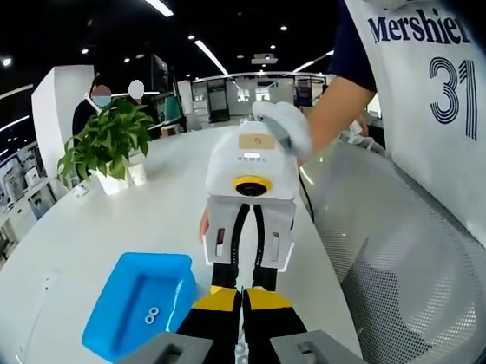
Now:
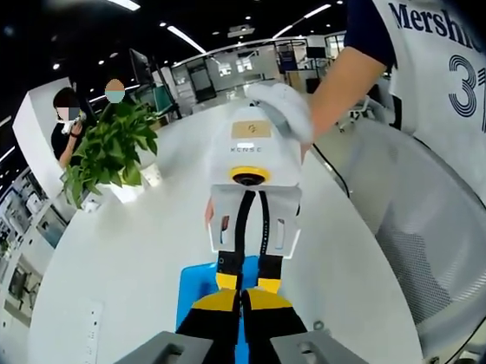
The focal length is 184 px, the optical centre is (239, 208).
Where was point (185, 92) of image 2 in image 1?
[200, 109]
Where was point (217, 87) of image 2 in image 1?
[232, 111]
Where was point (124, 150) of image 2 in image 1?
[117, 144]
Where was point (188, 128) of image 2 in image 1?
[189, 141]
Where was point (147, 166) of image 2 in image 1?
[134, 165]
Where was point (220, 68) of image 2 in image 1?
[238, 92]
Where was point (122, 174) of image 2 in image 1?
[109, 166]
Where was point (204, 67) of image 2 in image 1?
[223, 88]
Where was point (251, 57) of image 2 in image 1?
[270, 88]
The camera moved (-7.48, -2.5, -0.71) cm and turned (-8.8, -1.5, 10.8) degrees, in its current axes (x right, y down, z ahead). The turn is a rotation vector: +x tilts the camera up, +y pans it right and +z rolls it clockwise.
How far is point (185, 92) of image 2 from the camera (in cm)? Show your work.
Match in image 1: (200, 109)
Lens distortion: too large to triangulate
Estimated depth ≈ 457.5 cm
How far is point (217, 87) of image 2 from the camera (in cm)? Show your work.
Match in image 1: (232, 111)
Lens distortion: too large to triangulate
Estimated depth ≈ 460.7 cm
